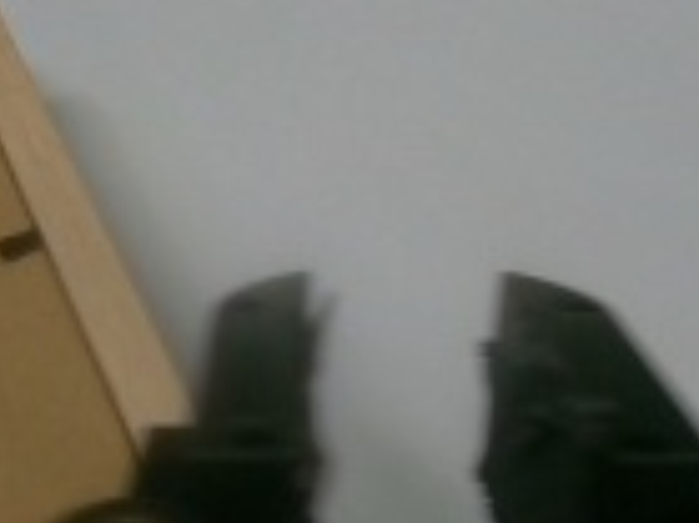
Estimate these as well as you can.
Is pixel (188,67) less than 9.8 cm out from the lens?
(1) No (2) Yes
1
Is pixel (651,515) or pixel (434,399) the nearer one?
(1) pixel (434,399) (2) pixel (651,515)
2
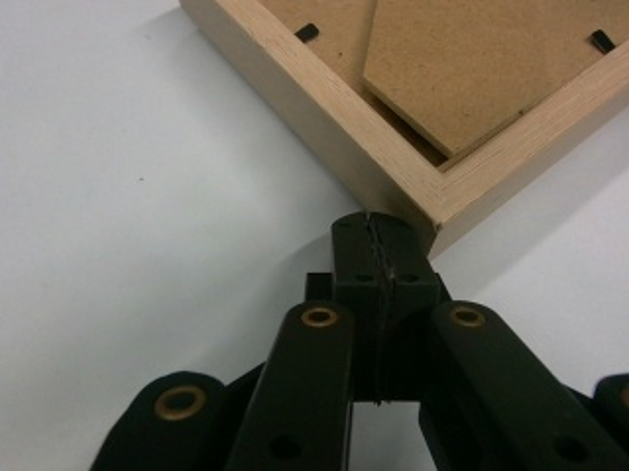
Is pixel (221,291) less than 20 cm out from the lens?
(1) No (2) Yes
2
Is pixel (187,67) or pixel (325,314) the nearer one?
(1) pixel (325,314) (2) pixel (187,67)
1
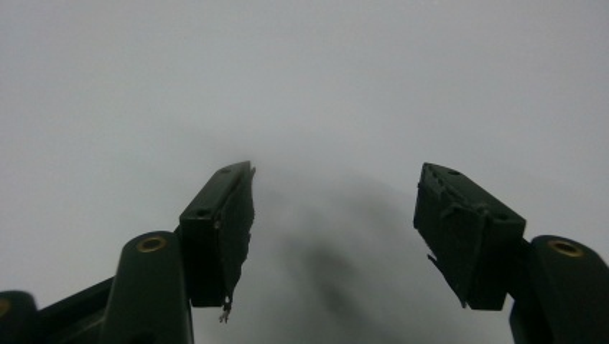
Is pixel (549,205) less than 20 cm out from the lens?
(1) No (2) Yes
2
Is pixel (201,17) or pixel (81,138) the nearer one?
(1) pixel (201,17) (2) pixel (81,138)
2
